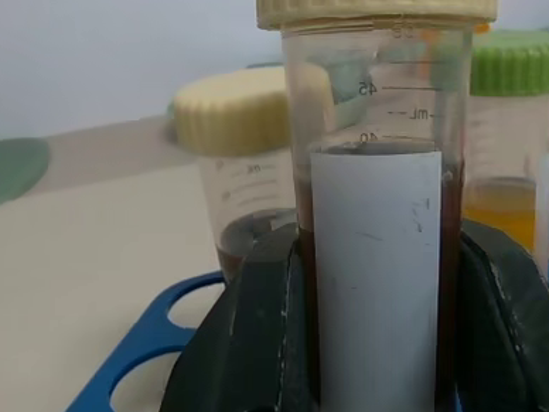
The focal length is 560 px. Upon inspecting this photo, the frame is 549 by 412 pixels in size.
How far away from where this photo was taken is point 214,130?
5.08 inches

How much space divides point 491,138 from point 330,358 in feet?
0.305

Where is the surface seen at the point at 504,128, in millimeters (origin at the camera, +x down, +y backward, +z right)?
(-21, -144, 61)

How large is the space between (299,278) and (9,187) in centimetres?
44.8

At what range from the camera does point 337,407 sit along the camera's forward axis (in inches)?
3.20

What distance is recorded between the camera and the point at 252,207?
0.474 ft

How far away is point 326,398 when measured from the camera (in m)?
0.083

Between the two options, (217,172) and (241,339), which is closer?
(241,339)

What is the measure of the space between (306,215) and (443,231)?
0.76 inches

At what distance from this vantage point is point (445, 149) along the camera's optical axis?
73 mm

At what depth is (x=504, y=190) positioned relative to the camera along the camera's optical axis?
151 millimetres

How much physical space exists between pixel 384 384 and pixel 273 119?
0.232ft

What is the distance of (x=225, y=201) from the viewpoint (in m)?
0.143

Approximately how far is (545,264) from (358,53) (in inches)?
4.75

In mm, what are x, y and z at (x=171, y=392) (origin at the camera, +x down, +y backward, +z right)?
(20, -63, -11)

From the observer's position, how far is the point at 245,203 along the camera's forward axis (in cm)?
14.3

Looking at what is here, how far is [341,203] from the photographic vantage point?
74mm

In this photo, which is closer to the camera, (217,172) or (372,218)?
(372,218)

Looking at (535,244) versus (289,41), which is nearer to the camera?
(289,41)

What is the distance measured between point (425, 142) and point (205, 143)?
69mm

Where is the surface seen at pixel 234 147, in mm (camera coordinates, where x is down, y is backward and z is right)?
(-14, -131, -9)
